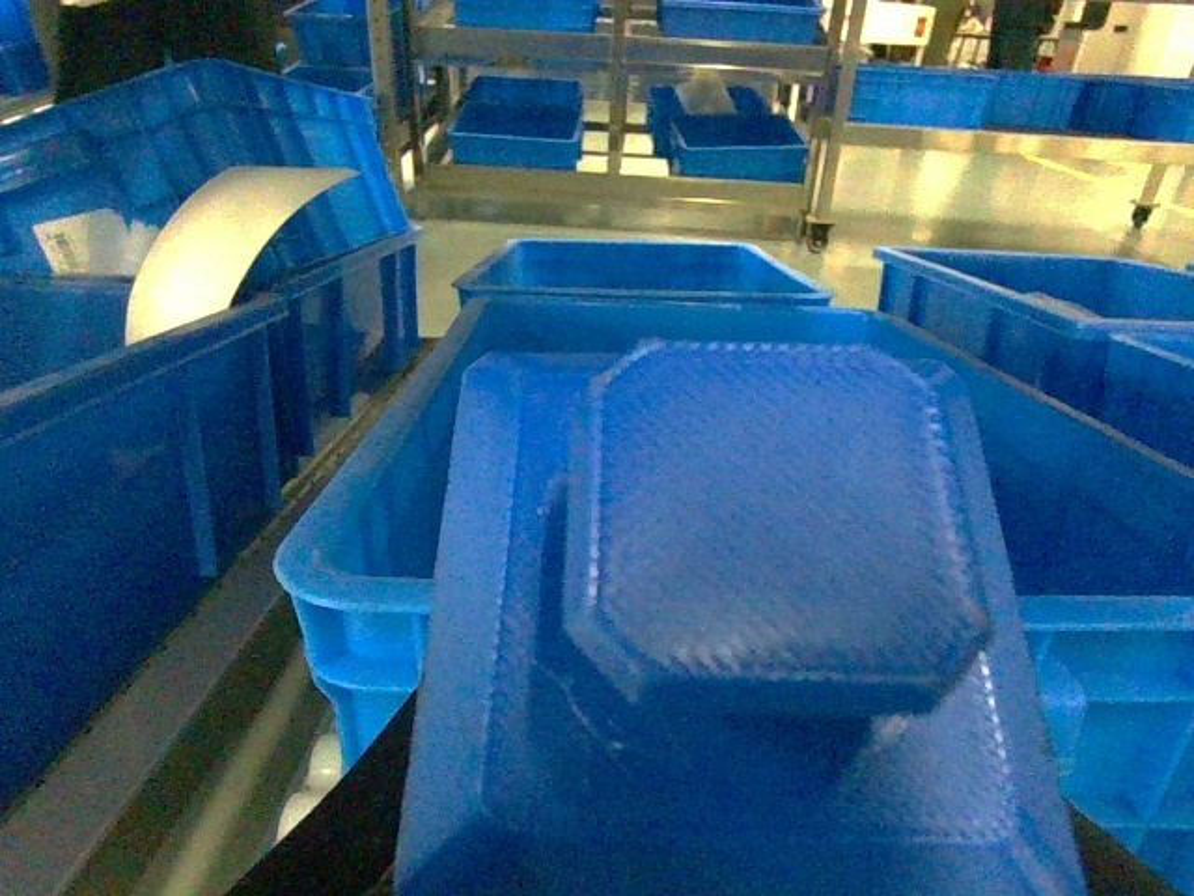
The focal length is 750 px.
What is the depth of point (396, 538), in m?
0.28
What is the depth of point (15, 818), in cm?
28.9
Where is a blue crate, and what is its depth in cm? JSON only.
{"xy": [528, 269], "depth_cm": 100.9}
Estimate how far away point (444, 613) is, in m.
0.07
